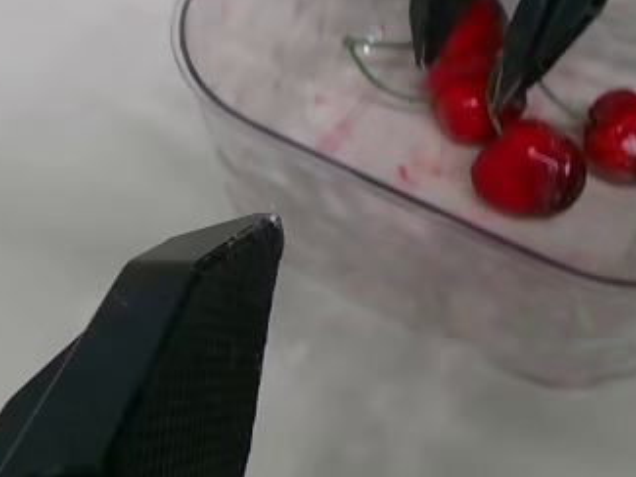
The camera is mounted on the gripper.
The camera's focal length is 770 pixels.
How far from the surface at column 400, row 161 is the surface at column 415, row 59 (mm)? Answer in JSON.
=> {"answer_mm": 45}
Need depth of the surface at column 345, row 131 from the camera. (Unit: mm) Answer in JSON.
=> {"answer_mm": 254}
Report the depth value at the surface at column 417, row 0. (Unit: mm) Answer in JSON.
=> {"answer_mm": 239}
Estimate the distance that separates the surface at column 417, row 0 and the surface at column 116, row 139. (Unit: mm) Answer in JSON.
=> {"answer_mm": 105}
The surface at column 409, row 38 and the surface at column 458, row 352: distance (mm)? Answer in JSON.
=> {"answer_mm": 122}
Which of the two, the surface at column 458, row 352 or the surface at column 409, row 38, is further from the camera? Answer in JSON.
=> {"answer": "surface at column 409, row 38"}
